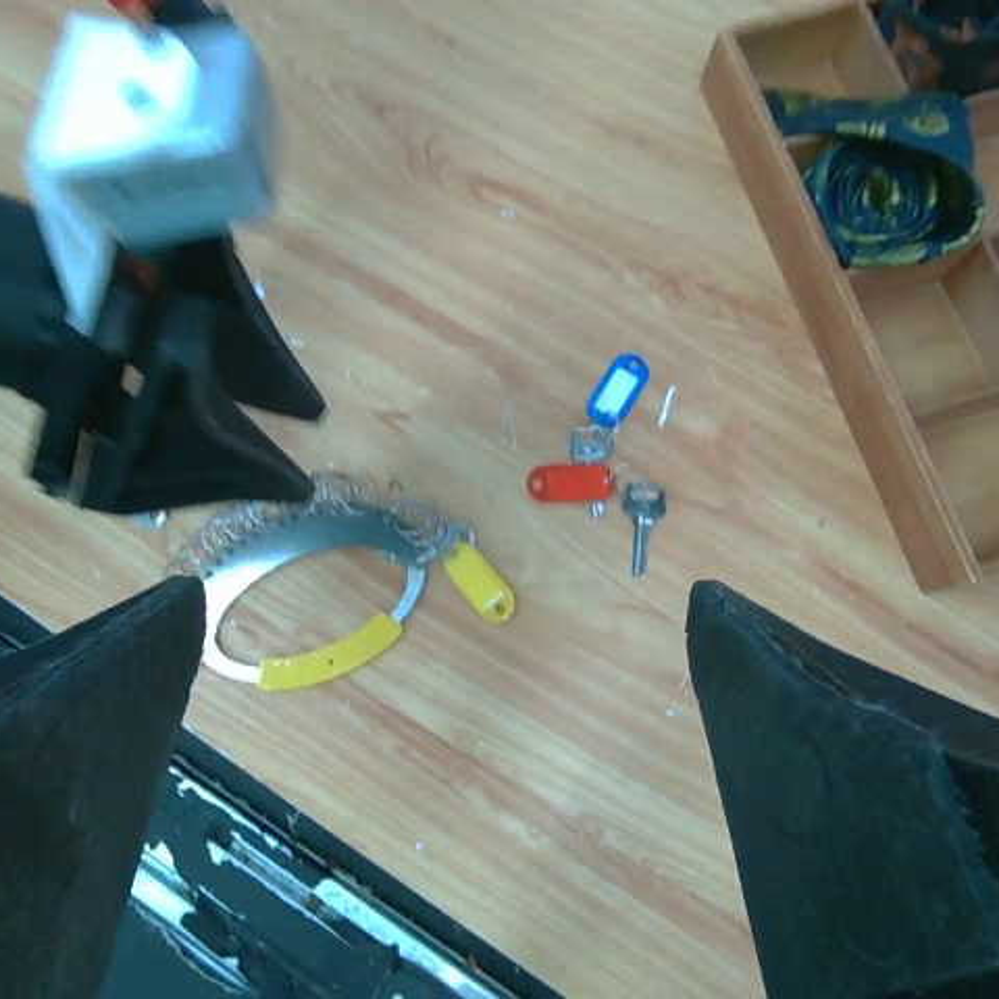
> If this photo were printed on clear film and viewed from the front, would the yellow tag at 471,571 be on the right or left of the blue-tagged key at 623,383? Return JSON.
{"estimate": "left"}
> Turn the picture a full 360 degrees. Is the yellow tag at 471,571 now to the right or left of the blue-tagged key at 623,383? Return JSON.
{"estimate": "left"}
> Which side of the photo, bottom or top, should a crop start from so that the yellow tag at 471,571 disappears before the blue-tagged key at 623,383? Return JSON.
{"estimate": "bottom"}
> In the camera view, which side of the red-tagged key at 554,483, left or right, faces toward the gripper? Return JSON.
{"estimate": "left"}
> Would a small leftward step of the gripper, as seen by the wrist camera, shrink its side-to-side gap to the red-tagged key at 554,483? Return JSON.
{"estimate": "no"}
